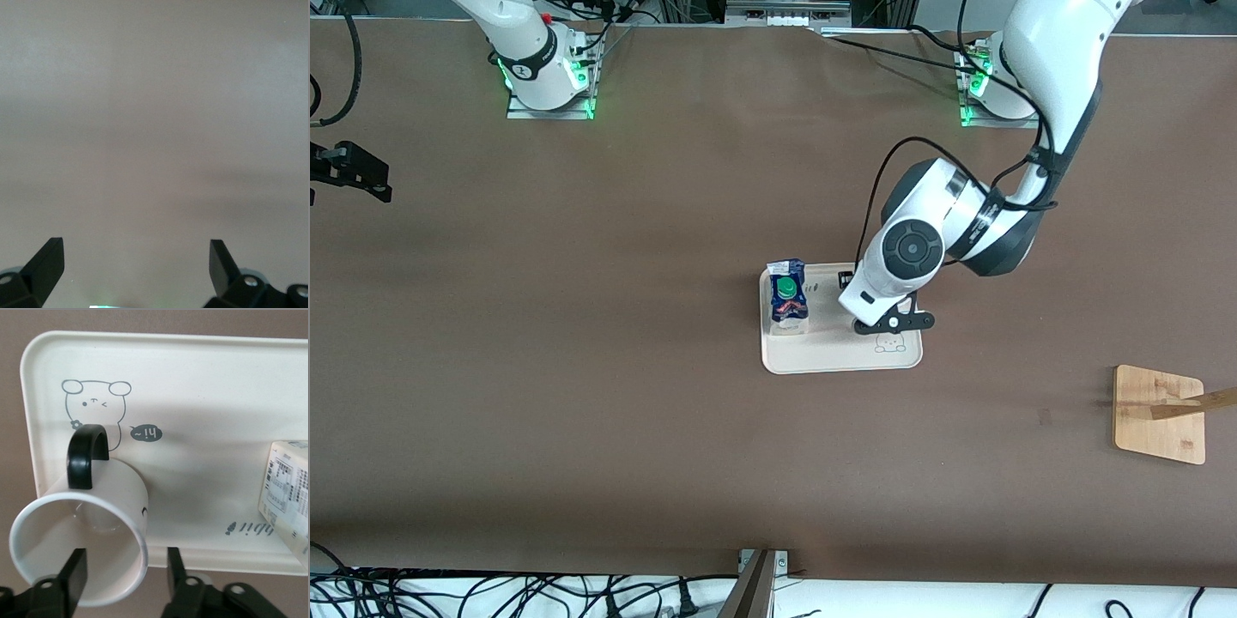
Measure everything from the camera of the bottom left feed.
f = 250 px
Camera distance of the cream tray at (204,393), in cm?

~21 cm

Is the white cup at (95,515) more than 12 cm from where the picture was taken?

yep

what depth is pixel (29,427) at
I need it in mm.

~211 mm

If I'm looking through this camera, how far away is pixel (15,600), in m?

~0.11 m

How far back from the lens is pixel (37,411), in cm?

~21 cm

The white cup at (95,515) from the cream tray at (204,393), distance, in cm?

~15 cm

